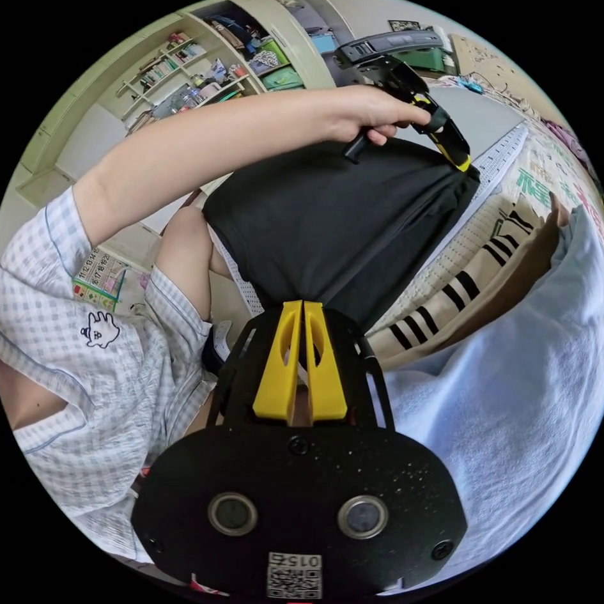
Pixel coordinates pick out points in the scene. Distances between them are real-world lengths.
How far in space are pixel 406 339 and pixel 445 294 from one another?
99mm

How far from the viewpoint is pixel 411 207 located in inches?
10.06

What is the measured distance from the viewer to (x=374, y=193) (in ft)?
0.944

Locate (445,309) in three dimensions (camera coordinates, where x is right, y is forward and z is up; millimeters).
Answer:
(224, 229, -10)

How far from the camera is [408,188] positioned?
265 mm

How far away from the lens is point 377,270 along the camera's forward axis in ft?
0.898

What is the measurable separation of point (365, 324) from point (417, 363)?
0.333ft

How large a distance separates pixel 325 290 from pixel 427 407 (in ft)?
0.702

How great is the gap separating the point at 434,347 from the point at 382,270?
0.144 m

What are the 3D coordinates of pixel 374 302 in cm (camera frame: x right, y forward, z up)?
(11.3, 27.0, 0.0)

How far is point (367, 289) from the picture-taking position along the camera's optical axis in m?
0.274

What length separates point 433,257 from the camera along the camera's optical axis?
264 mm

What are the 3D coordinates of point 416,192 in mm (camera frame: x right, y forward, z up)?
(212, 260, 203)

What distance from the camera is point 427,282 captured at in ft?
0.875

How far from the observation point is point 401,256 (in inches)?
10.53

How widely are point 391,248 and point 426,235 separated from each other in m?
0.076

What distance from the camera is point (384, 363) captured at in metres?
0.238
